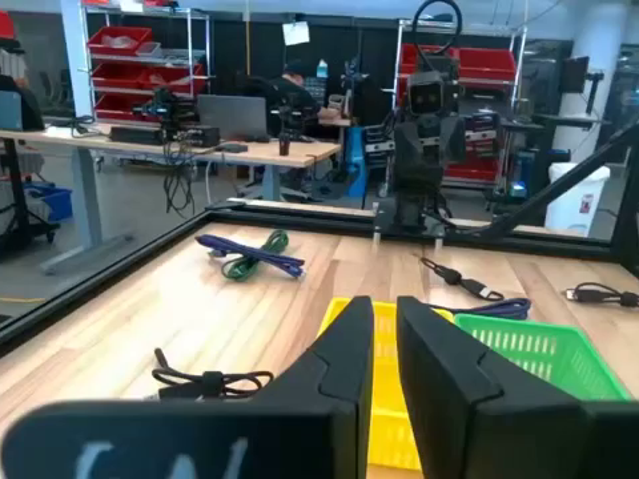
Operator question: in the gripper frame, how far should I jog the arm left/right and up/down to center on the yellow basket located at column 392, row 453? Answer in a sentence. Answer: Move the gripper 1.9 cm to the right and 17.5 cm down.
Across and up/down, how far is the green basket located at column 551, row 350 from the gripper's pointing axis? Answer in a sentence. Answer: The sideways and vertical offset from the gripper's axis to the green basket located at column 551, row 350 is 17.4 cm to the right and 16.8 cm down.
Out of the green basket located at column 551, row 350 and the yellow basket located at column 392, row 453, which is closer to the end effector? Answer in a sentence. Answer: The answer is the yellow basket.
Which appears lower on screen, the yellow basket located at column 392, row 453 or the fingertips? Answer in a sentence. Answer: In the frame, the yellow basket located at column 392, row 453 appears lower than the fingertips.
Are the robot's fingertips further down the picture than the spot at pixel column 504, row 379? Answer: No.
